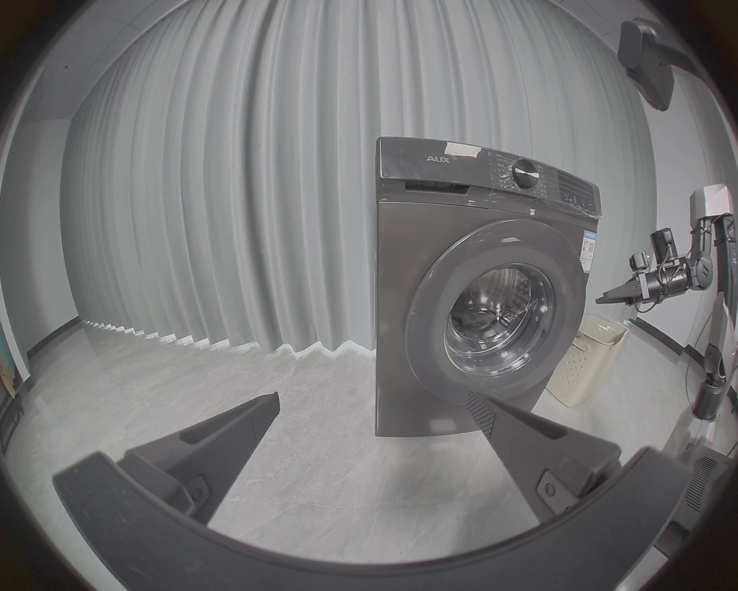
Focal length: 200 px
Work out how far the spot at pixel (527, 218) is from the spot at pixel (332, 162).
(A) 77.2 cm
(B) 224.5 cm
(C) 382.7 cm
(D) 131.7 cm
A
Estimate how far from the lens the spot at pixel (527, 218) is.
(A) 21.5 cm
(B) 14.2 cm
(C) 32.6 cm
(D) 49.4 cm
C
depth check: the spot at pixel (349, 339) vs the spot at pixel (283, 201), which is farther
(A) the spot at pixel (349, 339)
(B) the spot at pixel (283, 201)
A
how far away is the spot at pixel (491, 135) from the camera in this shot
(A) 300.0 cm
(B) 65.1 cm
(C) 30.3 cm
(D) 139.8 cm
B
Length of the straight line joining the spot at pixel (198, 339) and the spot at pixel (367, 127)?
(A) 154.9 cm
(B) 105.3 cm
A
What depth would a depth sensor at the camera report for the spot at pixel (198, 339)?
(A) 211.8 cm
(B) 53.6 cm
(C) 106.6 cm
C
